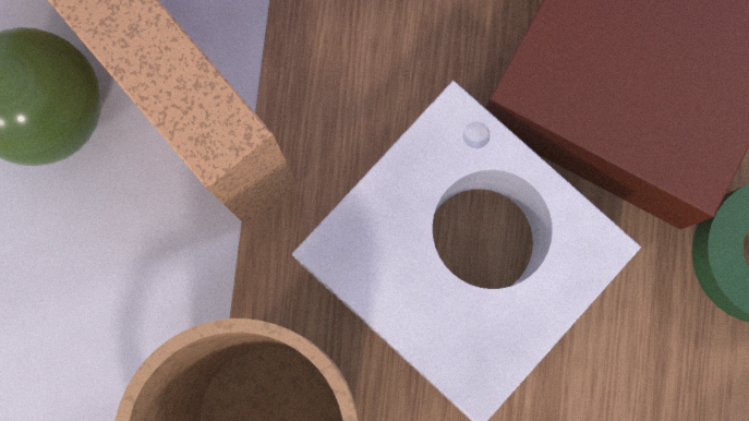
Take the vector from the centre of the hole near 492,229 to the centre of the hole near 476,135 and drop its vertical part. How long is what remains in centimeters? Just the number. 3.8
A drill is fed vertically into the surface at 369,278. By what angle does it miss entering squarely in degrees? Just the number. 0
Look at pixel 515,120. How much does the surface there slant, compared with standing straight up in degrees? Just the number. 0
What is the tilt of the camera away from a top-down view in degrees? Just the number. 9
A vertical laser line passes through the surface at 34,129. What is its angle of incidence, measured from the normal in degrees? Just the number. 49
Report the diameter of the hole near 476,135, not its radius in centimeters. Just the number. 1.1
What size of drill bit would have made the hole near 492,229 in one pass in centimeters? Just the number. 4.8
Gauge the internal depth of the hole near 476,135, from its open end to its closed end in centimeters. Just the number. 0.3
